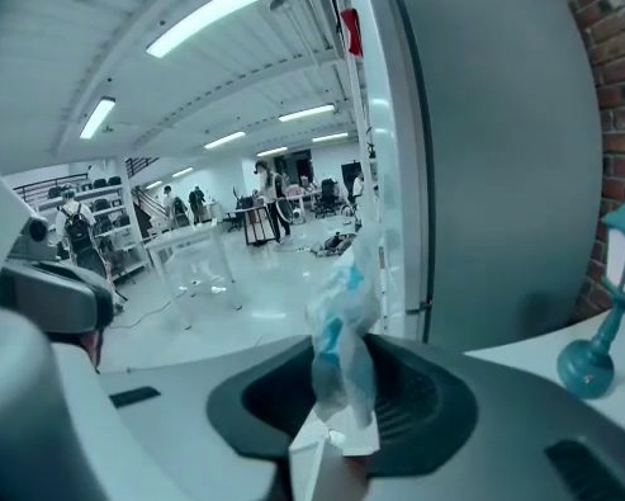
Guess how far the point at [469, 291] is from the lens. Roughly 295 millimeters
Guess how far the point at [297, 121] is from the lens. Roughly 3567 millimeters
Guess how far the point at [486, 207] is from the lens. Roughly 239 millimeters
